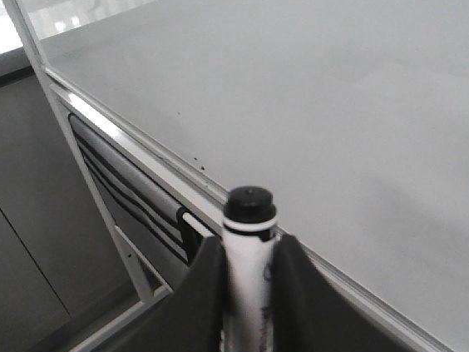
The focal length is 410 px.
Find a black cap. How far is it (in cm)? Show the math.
Position in the image: (249, 202)
Endpoints: (224, 204), (273, 204)
Size in pixels = 273 - 224 = 49 px
Physical size ~ 1.3 cm
Distance = focal length * physical size / size in pixels = 410 * 1.3 / 49 = 10.9 cm
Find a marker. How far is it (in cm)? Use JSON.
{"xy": [249, 220], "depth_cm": 10.4}
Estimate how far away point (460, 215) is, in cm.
18.0
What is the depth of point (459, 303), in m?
0.206
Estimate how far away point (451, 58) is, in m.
0.151
